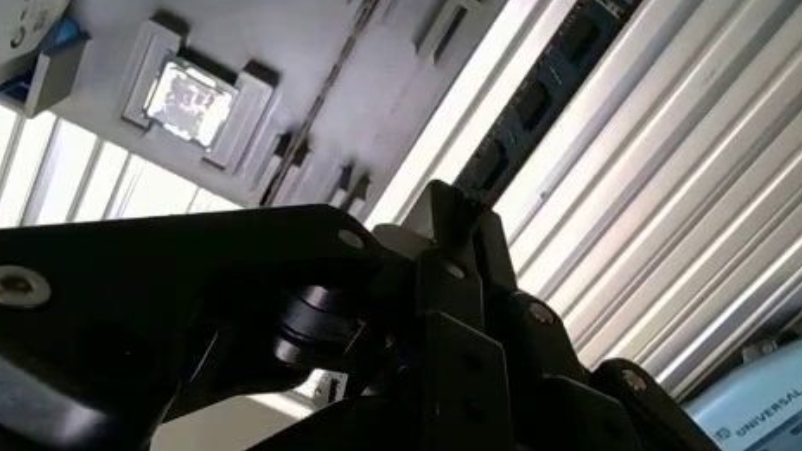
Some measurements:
The span of the square silver processor at (189,101) from edge to edge is 37 millimeters.
From where the picture was taken, the square silver processor at (189,101) is about 328 millimeters away.
